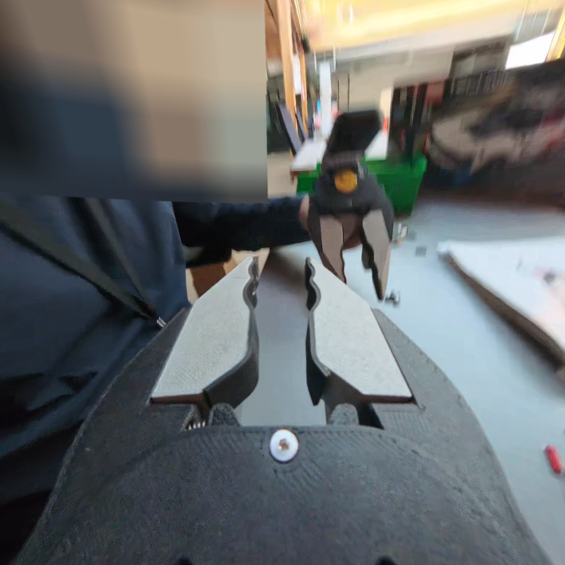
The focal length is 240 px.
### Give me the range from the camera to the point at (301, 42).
498cm

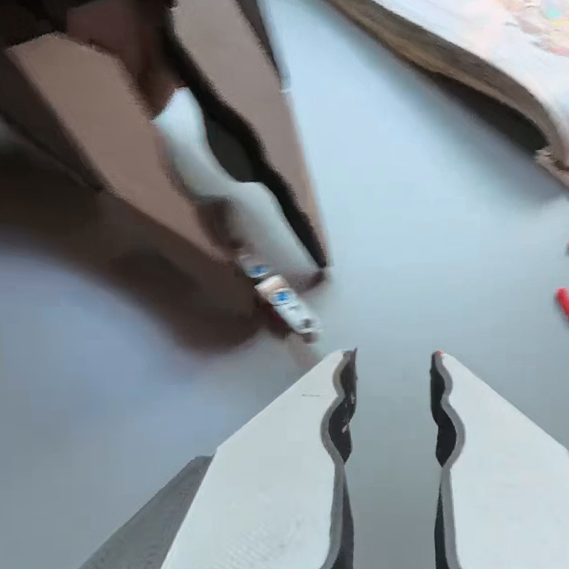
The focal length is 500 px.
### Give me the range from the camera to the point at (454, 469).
8cm

